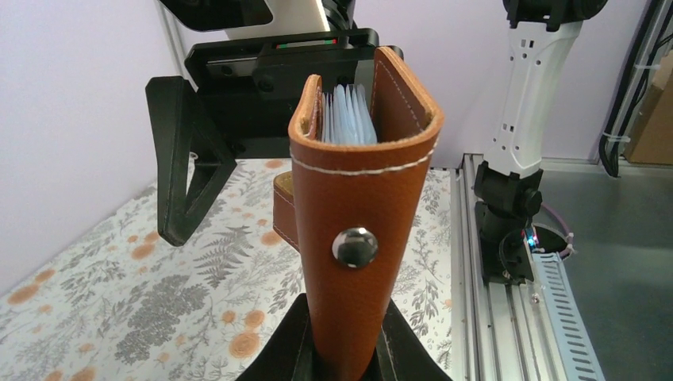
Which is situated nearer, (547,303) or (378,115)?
(378,115)

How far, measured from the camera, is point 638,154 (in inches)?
28.86

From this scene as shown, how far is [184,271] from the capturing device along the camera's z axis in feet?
1.89

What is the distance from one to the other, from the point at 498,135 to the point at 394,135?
1.487ft

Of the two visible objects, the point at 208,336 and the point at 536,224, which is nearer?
the point at 208,336

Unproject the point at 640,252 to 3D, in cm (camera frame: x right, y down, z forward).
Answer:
(47.9, 9.9, 53.8)

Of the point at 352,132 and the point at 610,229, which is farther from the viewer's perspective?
the point at 610,229

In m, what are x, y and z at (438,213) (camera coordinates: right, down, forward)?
(0.194, 0.047, 0.664)

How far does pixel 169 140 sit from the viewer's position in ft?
0.51

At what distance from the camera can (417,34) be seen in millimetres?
729

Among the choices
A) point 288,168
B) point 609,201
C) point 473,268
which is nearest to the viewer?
point 473,268

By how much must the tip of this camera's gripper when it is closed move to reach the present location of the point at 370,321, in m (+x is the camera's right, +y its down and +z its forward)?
(0.004, -0.011, -0.033)

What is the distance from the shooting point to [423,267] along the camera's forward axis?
21.66 inches

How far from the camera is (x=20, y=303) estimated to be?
21.30 inches

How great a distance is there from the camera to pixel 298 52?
16.3cm

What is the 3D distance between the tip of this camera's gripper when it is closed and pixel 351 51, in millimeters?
116

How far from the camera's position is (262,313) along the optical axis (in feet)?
1.62

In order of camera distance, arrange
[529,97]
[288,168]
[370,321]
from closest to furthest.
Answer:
[370,321] → [529,97] → [288,168]

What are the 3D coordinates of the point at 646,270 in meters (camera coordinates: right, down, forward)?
(0.460, 0.120, 0.507)

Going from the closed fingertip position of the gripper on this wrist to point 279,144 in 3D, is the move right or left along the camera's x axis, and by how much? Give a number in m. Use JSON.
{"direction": "left", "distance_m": 0.036}

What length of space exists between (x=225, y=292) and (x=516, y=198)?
1.491 feet

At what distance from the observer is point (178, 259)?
0.60 meters

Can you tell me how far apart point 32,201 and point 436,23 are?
83.0cm

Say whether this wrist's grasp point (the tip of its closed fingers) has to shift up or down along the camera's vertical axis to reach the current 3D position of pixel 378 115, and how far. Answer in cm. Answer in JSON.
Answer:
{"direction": "up", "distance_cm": 5.3}

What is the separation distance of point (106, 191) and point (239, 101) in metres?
0.70

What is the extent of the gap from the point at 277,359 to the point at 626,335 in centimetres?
54.1

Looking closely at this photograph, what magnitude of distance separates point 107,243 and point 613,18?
1.04 metres
